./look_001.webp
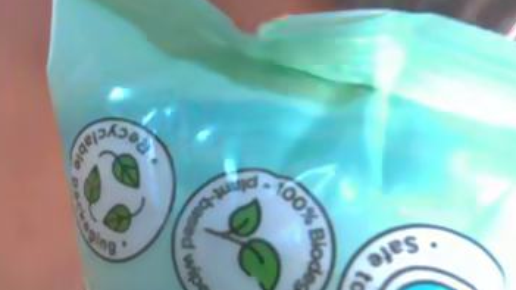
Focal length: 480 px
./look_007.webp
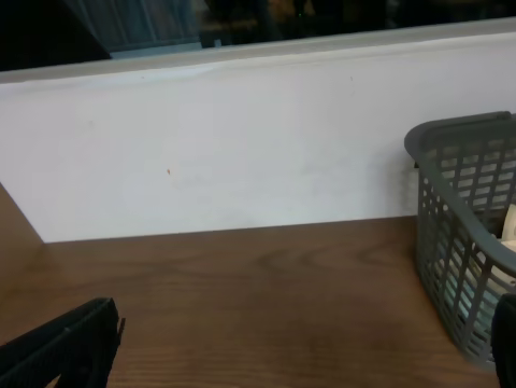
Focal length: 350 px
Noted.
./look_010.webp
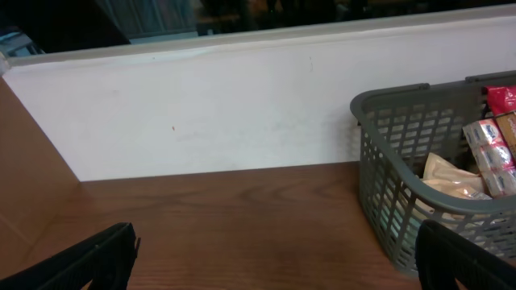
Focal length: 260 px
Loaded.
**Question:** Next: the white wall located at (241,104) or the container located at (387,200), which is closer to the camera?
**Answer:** container

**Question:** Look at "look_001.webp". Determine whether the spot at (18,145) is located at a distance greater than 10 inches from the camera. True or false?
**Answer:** True.

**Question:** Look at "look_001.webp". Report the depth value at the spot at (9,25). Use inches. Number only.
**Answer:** 14.0

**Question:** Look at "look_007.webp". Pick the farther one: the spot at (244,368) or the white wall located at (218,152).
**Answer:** white wall located at (218,152)

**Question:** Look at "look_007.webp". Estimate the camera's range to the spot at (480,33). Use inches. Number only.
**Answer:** 20.5

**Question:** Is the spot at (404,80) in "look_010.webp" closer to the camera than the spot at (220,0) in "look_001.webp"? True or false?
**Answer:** False.

